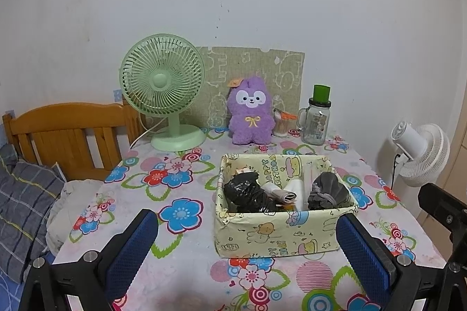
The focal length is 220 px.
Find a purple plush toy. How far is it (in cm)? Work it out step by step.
Position in the image: (252, 122)
Edge pixels: (230, 112), (272, 109)
Size in the image = sqrt((272 - 230)^2 + (112 - 109)^2) = 42 px
Real size: about 13.0 cm
Depth = focal length * real size / size in the image = 220 * 13.0 / 42 = 68.1 cm
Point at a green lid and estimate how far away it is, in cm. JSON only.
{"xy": [322, 91], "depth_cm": 59.7}
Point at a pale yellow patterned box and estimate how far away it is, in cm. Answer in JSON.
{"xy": [279, 234], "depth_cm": 26.3}
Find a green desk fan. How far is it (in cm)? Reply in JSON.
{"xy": [163, 69], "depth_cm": 44.8}
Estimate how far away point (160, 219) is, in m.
0.356
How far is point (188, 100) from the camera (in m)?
0.527
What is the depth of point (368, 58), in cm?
67.9
